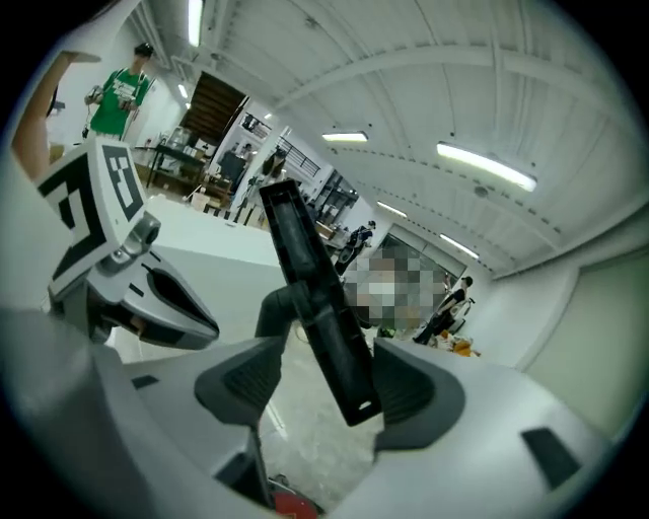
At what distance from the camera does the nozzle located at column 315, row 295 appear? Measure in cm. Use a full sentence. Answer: The distance from the camera to the nozzle located at column 315, row 295 is 14.2 cm.
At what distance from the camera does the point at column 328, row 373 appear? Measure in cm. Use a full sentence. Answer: The distance from the camera to the point at column 328, row 373 is 12.7 cm.
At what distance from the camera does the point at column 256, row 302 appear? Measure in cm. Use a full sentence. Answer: The distance from the camera to the point at column 256, row 302 is 116.0 cm.
